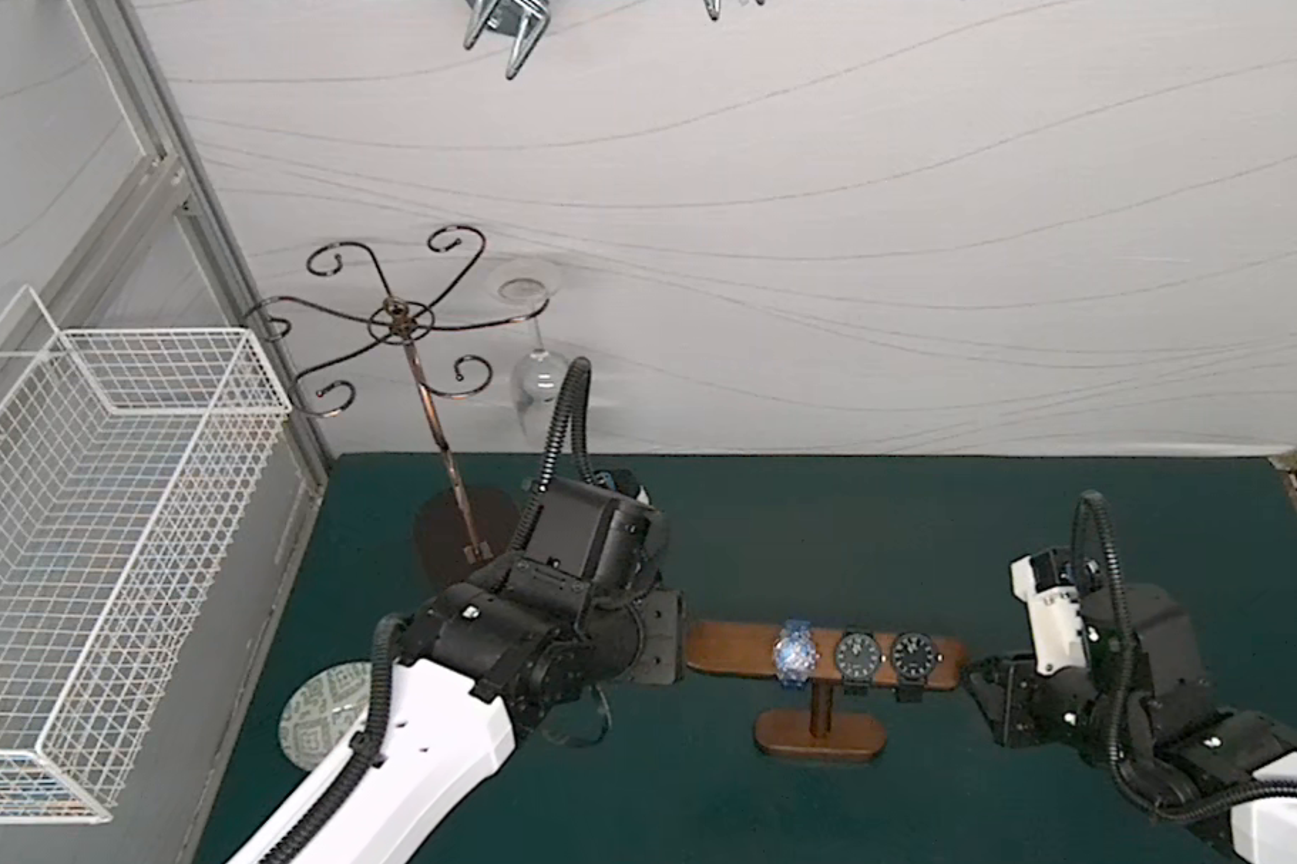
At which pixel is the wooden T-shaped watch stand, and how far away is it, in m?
(713, 646), 0.888 m
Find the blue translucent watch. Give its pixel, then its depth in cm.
(795, 655), 87.1 cm
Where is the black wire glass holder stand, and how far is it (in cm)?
(471, 537), 111.3 cm
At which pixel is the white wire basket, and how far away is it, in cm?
(10, 611), 70.2 cm
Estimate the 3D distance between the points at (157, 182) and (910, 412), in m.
0.78
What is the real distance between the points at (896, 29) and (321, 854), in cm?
77.0
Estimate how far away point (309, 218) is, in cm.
101.8
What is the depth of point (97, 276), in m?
0.82
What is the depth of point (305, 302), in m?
0.93
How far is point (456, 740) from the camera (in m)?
0.50
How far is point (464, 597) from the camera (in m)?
0.56
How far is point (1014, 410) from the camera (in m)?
1.21
